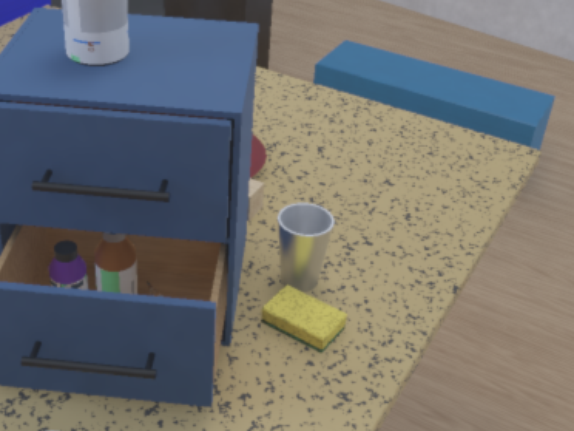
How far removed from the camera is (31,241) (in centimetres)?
110.4

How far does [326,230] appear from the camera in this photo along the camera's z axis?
3.761 feet

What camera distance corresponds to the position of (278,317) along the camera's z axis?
112.3 centimetres

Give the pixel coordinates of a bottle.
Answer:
[116, 264]

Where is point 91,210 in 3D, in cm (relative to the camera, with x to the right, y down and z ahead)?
(-22.8, -0.5, 97.5)

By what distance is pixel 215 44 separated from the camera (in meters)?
1.044

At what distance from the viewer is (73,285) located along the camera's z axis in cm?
107.7

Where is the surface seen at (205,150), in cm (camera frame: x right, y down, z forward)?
(-8.9, -7.1, 92.1)

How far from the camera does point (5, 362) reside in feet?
3.222

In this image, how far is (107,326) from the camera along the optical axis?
940 mm

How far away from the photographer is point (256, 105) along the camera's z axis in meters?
1.648
